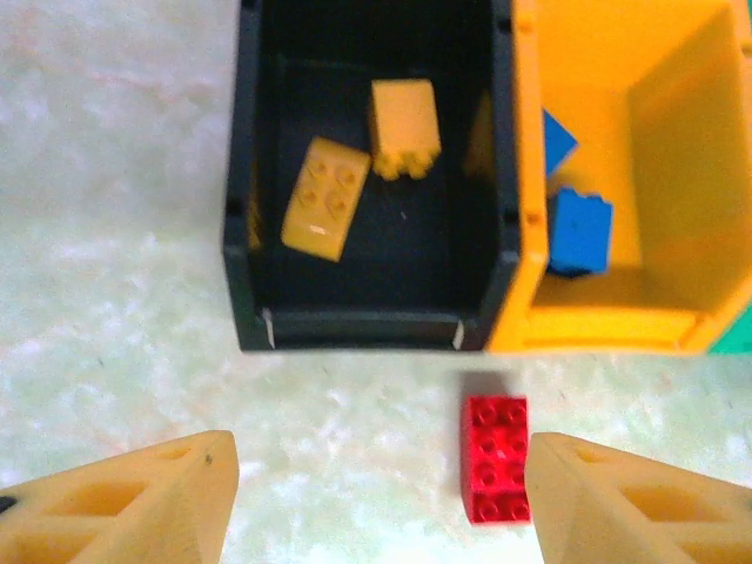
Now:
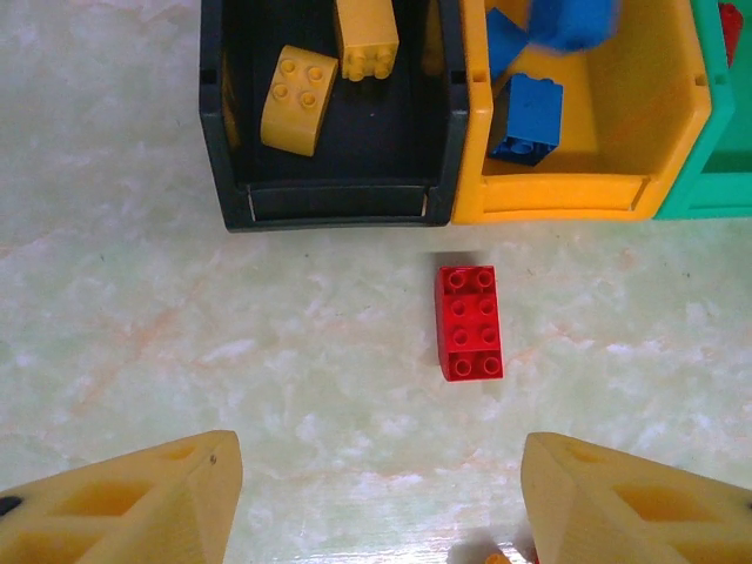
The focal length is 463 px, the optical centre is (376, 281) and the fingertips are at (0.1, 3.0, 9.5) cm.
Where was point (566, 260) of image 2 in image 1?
[602, 384]
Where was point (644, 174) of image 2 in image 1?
[697, 310]
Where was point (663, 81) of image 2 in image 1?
[723, 215]
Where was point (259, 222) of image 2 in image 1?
[277, 347]
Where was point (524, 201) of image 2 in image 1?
[567, 333]
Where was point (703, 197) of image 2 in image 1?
out of view
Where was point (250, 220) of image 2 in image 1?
[268, 344]
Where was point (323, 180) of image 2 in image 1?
[350, 307]
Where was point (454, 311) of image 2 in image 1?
[482, 446]
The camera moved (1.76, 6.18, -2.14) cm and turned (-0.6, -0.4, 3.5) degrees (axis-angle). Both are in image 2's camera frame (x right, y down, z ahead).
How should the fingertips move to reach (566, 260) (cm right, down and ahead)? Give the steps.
Same point in image 1: (602, 384)
Lens distortion: small
Without the rotation = (602, 384) rotated by (0.6, 0.4, -3.5) degrees = (611, 365)
Disparity in y = 365 - 260 = 105 px
Pixels from centre = 365 - 281 = 84 px
Depth = (focal length * move down - pixels from centre * move ahead) / disparity = (463 * 6.18 - 84 * (-2.14)) / 105 = (2861.34 - (-179.76)) / 105 = 3041.1 / 105 = 29.0 cm
Right of the camera = (x - centre x) * depth / focal length = (566 - 376) * 29.0 / 463 = 11.9 cm
Down from the camera = (y - centre y) * depth / focal length = (260 - 281) * 29.0 / 463 = -1.3 cm
Offset = (right, down, depth) - fingertips = (11.9, -1.3, 29.0) - (0.1, 3.0, 9.5) = (11.8, -4.3, 19.5) cm
If I closed now, would that point be between the fingertips? no
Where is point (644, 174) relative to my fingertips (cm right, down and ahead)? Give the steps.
Same point in image 1: (697, 310)
Lens distortion: small
Without the rotation = (697, 310) rotated by (0.6, 0.4, -3.5) degrees = (703, 285)
Disparity in y = 285 - 174 = 111 px
Pixels from centre = 285 - 281 = 4 px
Depth = (focal length * move down - pixels from centre * move ahead) / disparity = (463 * 6.18 - 4 * (-2.14)) / 111 = (2861.34 - (-8.56)) / 111 = 2869.9 / 111 = 25.9 cm
Right of the camera ~ 15.2 cm
Down from the camera ~ -6.1 cm
Offset = (right, down, depth) - fingertips = (15.2, -6.1, 25.9) - (0.1, 3.0, 9.5) = (15.1, -9.1, 16.4) cm
If I closed now, would that point be between the fingertips? no
